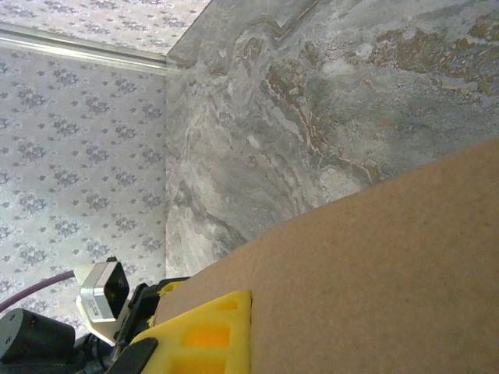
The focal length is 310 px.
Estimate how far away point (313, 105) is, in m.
0.306
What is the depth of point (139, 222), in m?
0.783
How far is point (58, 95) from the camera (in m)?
0.687
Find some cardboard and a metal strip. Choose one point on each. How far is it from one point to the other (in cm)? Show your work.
Cardboard: pixel (378, 282), depth ≈ 6.5 cm
Metal strip: pixel (14, 37), depth ≈ 62.5 cm
Offset across the image ≈ 61.4 cm
Depth offset = 62.5 − 6.5 = 56.0 cm
Distance = √(offset across the image² + depth offset²) = √(61.4² + 56.0²) = 83.1 cm
